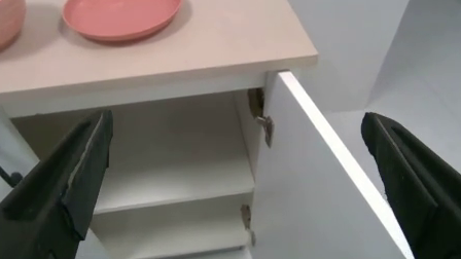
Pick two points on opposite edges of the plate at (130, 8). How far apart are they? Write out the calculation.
Physical size ≈ 16.8 cm
Endpoints: (64, 8), (178, 8)
Size in pixels = 178 - 64 = 114 px
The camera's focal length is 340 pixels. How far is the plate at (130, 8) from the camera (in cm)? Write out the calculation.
Distance = focal length * physical size / size in pixels = 340 * 16.8 / 114 = 50.1 cm
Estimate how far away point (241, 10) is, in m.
0.533
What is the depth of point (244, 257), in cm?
103.1
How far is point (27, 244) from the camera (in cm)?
7.0
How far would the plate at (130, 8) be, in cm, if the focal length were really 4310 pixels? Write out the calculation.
Distance = focal length * physical size / size in pixels = 4310 * 16.8 / 114 = 635.2 cm
